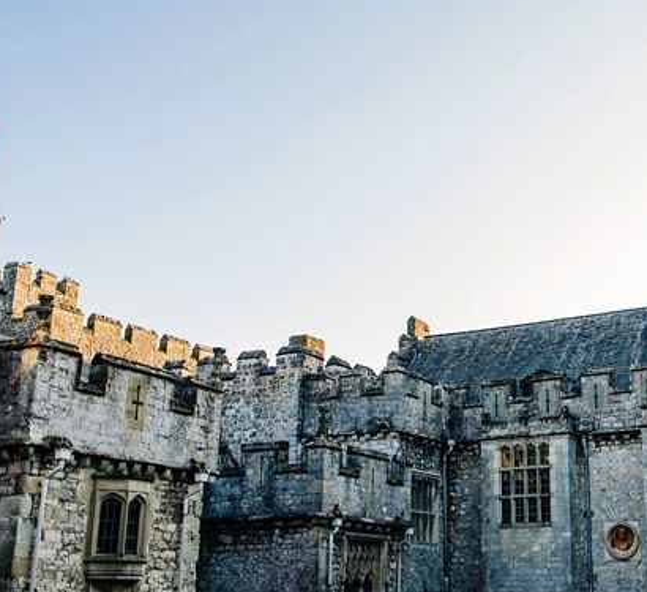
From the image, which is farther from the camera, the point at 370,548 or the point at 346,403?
the point at 346,403

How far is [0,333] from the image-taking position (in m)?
17.7

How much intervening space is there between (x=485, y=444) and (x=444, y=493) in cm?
209

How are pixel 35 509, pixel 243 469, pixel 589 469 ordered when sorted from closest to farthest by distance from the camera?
1. pixel 35 509
2. pixel 243 469
3. pixel 589 469

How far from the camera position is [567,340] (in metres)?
34.1

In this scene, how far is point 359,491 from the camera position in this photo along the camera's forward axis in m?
24.5

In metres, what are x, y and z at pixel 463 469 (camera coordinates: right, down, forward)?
(4.38, 5.46, 30.86)

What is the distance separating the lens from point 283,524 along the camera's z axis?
23.1 metres

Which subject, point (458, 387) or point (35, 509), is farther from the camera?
point (458, 387)

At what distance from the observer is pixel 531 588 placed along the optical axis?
2839cm

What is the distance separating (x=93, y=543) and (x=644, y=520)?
16662 millimetres

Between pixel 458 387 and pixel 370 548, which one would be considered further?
pixel 458 387

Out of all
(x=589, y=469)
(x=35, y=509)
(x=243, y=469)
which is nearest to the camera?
(x=35, y=509)

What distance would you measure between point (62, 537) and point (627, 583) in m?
17.3

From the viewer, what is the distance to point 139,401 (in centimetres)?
1876

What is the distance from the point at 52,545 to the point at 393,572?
1128 cm

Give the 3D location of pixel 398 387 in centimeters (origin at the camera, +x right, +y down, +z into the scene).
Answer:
(225, 276, 2941)

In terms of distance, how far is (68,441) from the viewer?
17.0 meters

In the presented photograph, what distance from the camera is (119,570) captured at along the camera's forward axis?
58.0ft

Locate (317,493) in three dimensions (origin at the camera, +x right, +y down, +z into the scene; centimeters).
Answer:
(-14, 466, 2301)

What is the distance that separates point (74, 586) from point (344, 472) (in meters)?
8.49

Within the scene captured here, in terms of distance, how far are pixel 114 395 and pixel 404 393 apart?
42.4 feet

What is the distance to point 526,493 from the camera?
29335mm
